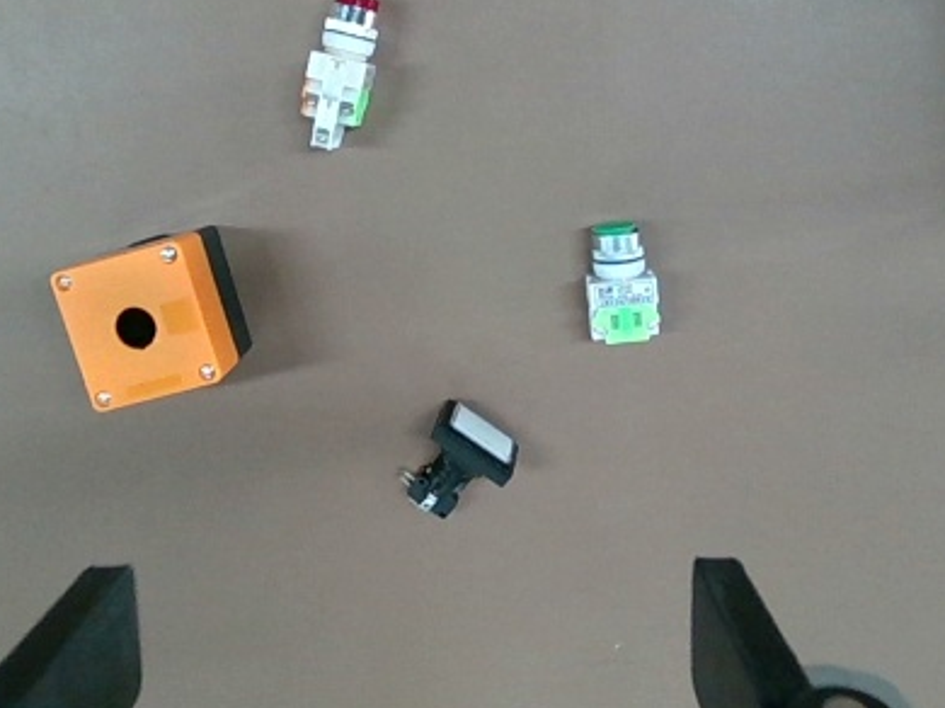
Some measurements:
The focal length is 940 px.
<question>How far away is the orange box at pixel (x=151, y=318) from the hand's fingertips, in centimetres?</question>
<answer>Roughly 35.6 centimetres</answer>
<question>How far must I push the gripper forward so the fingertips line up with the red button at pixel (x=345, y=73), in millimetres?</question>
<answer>Roughly 332 millimetres</answer>
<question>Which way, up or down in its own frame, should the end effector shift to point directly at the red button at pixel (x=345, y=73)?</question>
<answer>Up</answer>
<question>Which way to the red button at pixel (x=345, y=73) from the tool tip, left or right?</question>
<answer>Left</answer>
